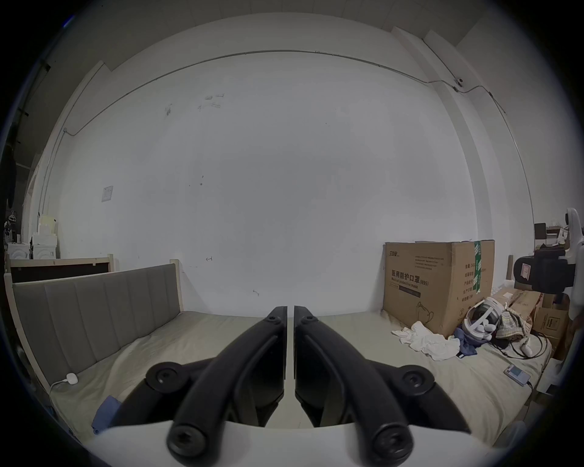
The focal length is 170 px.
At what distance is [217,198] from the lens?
3.711ft

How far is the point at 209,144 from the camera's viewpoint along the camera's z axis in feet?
3.775

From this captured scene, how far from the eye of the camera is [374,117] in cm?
120.5

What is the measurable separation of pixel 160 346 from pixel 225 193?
1.021 metres

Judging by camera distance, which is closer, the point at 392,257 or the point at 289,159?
the point at 392,257

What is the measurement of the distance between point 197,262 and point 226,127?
3.531 ft

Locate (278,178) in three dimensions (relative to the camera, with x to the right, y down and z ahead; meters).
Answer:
(-0.096, -0.384, 1.150)

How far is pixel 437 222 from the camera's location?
3.869 ft

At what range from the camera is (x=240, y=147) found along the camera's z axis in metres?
1.155

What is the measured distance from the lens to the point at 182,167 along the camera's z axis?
1.134m

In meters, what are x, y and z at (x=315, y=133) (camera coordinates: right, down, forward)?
(0.178, -0.773, 1.177)

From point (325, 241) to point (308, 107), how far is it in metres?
1.116

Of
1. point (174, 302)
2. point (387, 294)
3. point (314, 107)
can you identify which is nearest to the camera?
point (174, 302)

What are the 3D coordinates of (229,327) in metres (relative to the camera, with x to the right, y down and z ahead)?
(-0.369, 0.550, 0.884)

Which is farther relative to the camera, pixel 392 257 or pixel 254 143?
pixel 254 143

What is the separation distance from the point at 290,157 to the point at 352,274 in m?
0.937

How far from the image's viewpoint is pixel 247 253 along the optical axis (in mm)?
1120

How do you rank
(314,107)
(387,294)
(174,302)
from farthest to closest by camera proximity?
(314,107), (387,294), (174,302)

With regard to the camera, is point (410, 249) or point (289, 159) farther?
point (289, 159)

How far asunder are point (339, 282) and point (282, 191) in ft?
2.425

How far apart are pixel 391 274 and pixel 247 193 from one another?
3.724 feet

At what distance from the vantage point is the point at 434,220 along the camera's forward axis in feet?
3.865

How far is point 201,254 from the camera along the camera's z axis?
110.7 cm
